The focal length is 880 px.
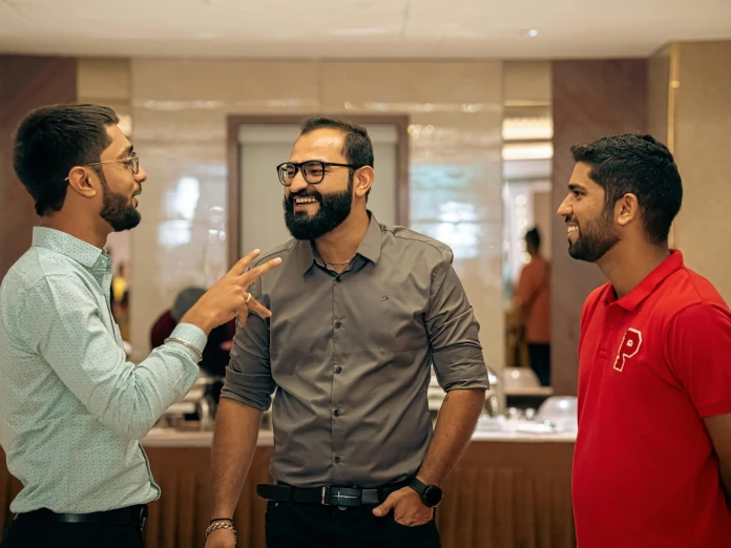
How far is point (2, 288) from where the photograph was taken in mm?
1713

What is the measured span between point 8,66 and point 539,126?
12.2 feet

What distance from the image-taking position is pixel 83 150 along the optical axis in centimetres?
181

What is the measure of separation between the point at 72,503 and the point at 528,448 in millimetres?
2267

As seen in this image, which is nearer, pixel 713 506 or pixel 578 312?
pixel 713 506

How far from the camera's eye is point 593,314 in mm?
2077

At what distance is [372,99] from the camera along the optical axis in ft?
20.4

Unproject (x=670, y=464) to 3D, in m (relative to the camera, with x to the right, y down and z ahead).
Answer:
(0.59, 0.37, 1.73)

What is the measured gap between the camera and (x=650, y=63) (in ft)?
20.4

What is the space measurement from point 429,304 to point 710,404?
696 millimetres

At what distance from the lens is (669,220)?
1929 millimetres

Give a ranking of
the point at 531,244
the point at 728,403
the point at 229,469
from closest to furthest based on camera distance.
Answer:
the point at 728,403
the point at 229,469
the point at 531,244

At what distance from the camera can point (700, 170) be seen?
5.74 m

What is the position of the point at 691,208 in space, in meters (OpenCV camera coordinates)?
(2.11, -0.42, 5.76)

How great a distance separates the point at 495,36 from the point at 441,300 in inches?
150

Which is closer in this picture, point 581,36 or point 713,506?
point 713,506

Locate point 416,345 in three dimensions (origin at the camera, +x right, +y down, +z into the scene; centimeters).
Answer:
(12, 17, 211)

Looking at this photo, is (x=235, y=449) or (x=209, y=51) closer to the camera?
(x=235, y=449)

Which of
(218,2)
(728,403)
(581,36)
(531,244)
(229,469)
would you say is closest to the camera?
(728,403)

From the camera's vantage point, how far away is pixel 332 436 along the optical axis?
81.3 inches

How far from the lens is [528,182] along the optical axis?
20.9 ft

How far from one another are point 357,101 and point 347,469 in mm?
4490

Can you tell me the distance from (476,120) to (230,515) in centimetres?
467
